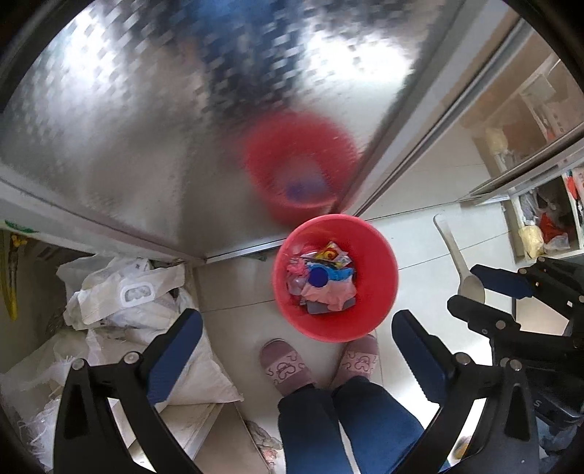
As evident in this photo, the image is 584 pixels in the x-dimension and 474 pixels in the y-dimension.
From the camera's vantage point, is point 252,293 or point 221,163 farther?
point 252,293

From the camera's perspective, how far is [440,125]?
0.538 ft

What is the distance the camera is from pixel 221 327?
55.3cm

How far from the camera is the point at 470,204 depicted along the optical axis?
637 mm

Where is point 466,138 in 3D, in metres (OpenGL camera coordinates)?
(0.206, 0.126, -0.186)

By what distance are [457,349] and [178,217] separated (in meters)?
0.876

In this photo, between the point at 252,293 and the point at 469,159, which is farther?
the point at 252,293

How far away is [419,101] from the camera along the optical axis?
4.38 inches

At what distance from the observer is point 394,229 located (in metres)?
0.620

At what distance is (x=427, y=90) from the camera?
0.098 m

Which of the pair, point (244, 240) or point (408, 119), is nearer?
point (408, 119)

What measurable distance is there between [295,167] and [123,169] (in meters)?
0.153

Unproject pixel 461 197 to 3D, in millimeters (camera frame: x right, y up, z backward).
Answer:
(533, 147, -554)

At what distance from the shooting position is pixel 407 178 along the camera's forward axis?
30.0cm

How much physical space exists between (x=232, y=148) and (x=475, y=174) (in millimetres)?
464

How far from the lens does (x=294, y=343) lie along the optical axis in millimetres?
556

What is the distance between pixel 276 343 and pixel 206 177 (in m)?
0.469
